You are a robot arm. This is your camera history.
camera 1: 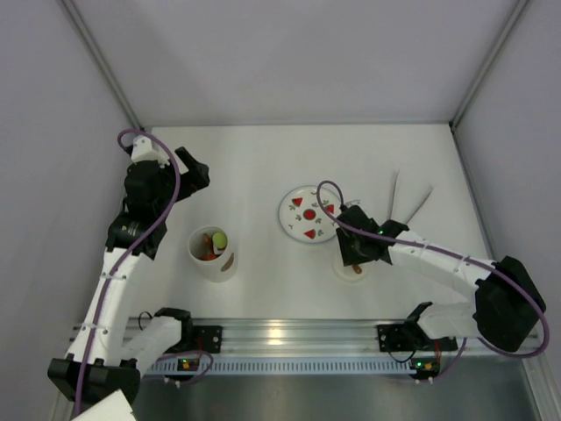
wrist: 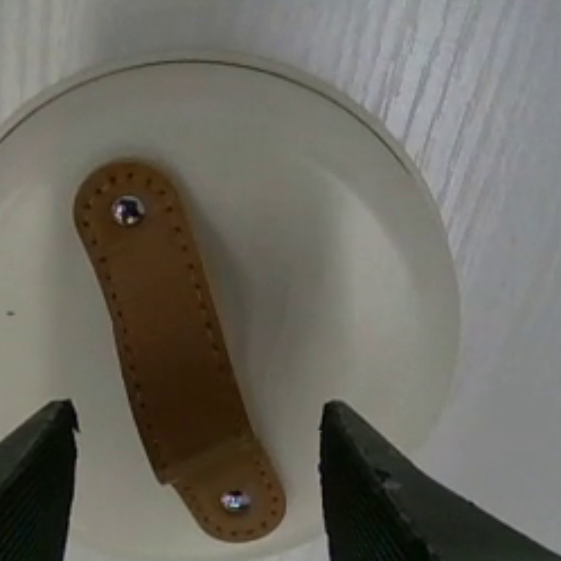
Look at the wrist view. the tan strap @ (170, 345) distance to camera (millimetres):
152
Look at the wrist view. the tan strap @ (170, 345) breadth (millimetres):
19
